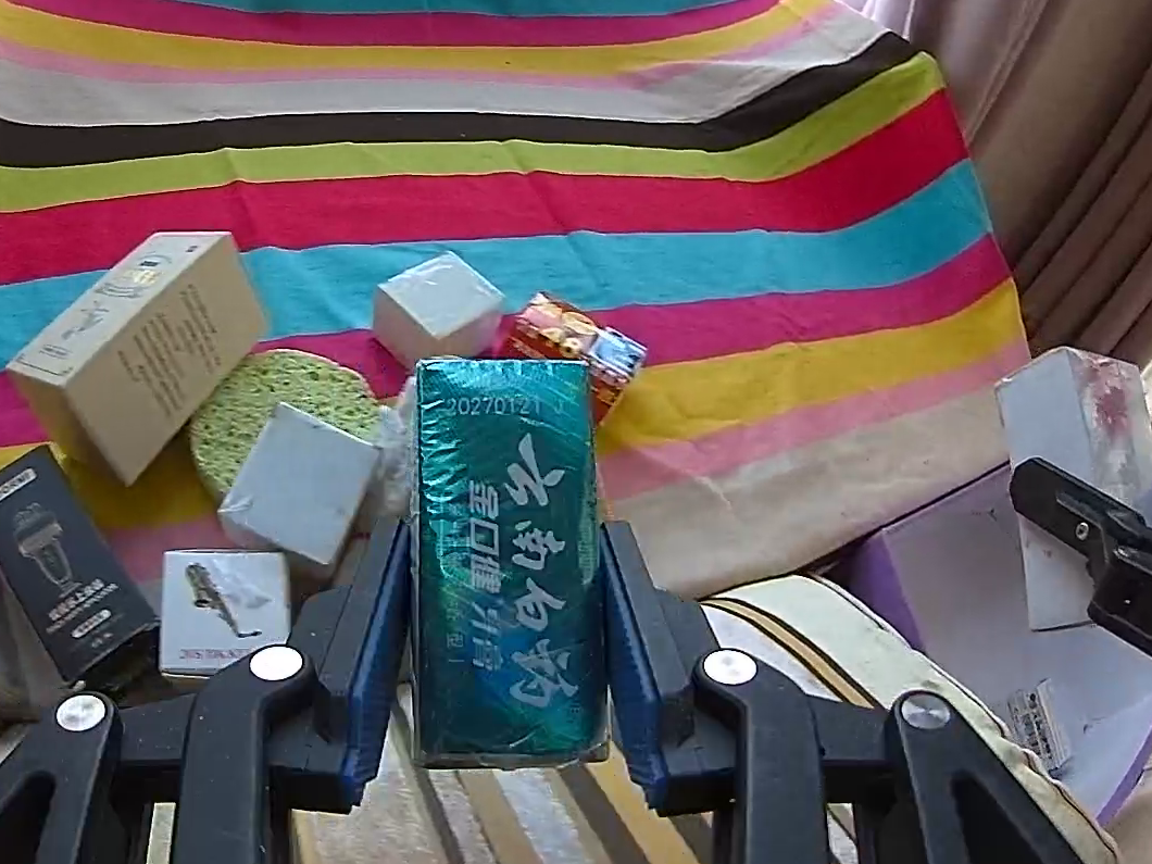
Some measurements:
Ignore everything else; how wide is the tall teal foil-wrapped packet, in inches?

1.1 inches

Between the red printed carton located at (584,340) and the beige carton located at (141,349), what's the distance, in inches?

7.2 inches

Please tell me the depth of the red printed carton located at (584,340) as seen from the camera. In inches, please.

11.6 inches

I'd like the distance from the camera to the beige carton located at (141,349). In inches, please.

8.4 inches

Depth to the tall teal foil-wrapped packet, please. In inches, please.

3.9 inches

